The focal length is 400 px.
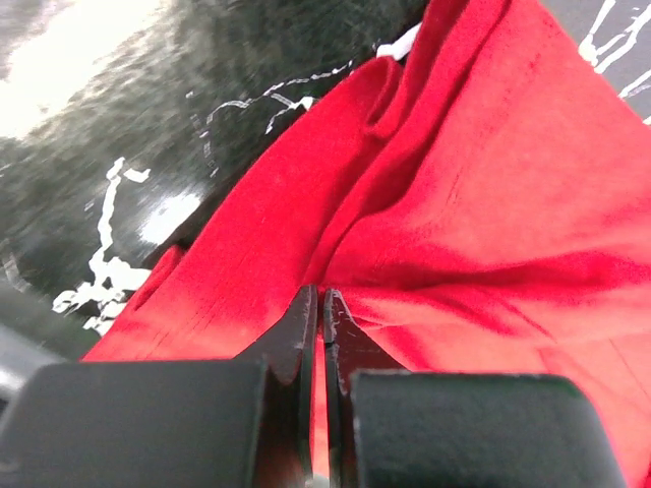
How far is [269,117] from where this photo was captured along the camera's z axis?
0.446 feet

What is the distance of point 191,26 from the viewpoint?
0.118 metres

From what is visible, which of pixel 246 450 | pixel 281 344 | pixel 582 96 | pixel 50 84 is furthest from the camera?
pixel 582 96

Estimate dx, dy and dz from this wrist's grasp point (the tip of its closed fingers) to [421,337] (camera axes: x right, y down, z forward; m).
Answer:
(0.044, 0.021, 0.027)

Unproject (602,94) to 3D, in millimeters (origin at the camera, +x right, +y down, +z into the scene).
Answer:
(103, -58, 147)

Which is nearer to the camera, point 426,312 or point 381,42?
point 381,42

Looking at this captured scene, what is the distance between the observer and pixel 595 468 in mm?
29

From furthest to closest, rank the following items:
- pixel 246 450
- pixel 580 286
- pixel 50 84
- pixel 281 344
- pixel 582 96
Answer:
pixel 580 286
pixel 582 96
pixel 50 84
pixel 281 344
pixel 246 450

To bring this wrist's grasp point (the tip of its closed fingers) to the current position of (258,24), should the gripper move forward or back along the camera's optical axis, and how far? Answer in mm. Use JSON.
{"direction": "back", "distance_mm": 28}

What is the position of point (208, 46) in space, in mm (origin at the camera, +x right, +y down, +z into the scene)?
(-37, -62, 122)

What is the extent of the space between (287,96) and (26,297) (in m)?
0.124

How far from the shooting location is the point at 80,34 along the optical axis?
0.113 meters

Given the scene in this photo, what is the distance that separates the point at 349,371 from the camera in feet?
0.244

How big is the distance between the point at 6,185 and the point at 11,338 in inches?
2.62

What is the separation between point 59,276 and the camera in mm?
148

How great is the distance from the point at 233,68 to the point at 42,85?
0.057 m

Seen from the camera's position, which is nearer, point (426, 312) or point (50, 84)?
point (50, 84)

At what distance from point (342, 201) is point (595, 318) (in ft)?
0.432

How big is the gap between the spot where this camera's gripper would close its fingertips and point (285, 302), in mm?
17

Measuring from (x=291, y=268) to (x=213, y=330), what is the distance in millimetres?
41

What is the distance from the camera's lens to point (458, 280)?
167 millimetres

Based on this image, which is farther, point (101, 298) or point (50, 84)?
point (101, 298)

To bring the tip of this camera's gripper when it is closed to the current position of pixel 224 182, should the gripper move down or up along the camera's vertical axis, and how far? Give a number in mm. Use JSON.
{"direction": "up", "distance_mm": 43}

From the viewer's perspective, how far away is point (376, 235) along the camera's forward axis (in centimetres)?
14.6

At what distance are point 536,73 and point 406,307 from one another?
9.6 centimetres

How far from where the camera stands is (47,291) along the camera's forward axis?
15.1 centimetres

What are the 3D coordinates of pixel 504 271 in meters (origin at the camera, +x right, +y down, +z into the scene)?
(0.076, 0.010, 0.170)
